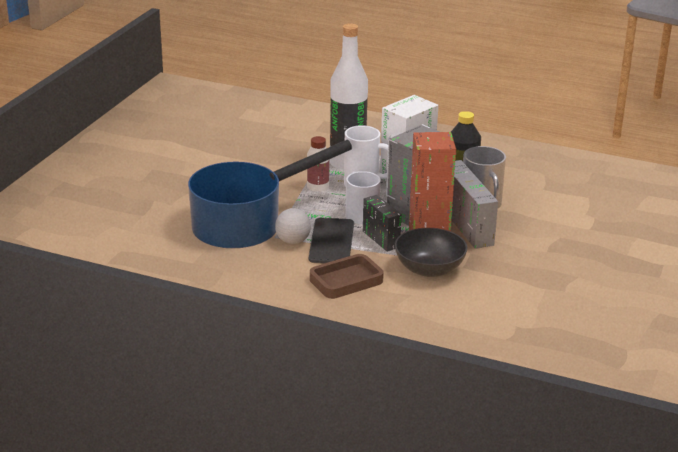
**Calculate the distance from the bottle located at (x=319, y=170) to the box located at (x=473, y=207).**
Somewhere around 35cm.

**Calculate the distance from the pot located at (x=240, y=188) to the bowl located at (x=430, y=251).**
Somewhere around 40cm.

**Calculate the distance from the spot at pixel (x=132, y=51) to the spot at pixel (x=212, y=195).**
Somewhere around 60cm.

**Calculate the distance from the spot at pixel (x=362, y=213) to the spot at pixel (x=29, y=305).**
Somewhere around 73cm.

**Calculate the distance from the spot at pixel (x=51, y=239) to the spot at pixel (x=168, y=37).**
Somewhere around 270cm.

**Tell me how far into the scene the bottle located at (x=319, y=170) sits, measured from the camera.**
The depth is 253cm.

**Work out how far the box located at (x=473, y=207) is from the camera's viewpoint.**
235cm from the camera.

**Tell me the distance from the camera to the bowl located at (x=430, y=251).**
234cm or so.

